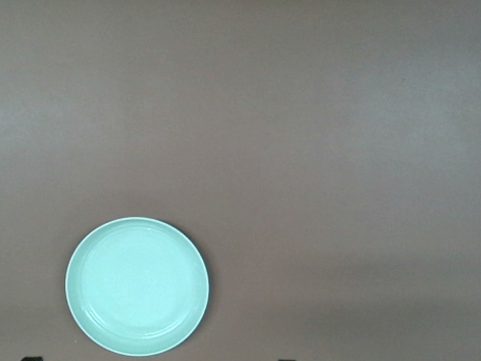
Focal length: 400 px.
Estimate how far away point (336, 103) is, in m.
0.529
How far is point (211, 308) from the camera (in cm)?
57.2
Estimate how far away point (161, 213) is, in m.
0.556
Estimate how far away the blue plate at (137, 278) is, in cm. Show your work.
Physical span ≈ 20.0 cm
Opposite edges: (65, 286), (208, 286)
Span in the image = 208 - 65 = 143 px
Depth = focal length · physical span / span in the image = 400 · 20.0 / 143 = 55.9 cm
